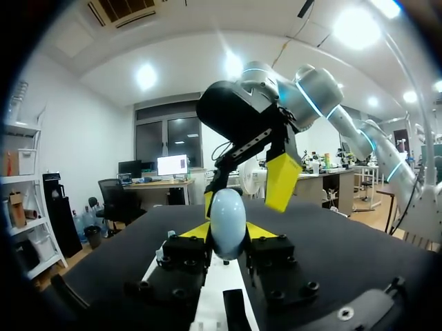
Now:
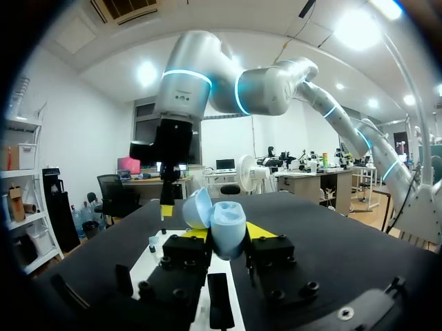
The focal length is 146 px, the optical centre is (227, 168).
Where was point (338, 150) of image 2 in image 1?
[339, 150]
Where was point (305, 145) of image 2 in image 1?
[306, 145]
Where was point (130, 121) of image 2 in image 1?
[131, 125]
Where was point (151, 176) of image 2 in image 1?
[152, 179]
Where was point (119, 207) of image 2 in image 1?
[121, 211]
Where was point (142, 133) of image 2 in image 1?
[143, 136]
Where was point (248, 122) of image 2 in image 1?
hidden
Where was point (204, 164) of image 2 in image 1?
[206, 167]
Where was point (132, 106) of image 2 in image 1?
[132, 110]
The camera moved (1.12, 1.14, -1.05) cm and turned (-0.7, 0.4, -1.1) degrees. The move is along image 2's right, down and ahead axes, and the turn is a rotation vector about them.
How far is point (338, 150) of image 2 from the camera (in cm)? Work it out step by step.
Match in image 1: (339, 150)
Lens distortion: too large to triangulate
Depth by eye ≈ 161.4 cm
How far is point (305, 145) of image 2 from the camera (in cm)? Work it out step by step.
Match in image 1: (306, 145)
Lens distortion: too large to triangulate
Depth by eye ≈ 269.2 cm
